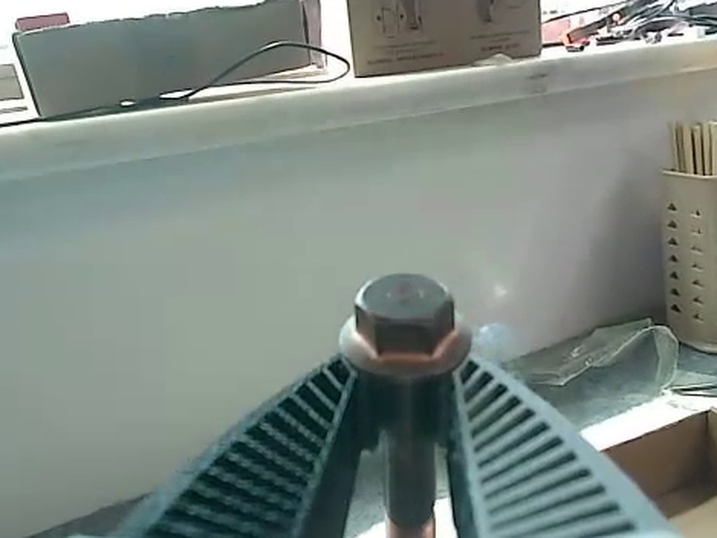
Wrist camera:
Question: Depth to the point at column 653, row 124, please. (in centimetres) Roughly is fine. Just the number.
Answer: 68

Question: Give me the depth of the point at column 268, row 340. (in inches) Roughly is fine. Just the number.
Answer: 21

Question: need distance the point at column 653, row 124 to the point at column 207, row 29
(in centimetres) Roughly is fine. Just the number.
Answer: 45

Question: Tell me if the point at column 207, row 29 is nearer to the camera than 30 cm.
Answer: No

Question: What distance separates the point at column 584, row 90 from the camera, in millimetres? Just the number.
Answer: 634

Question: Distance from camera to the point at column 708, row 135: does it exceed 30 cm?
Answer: Yes

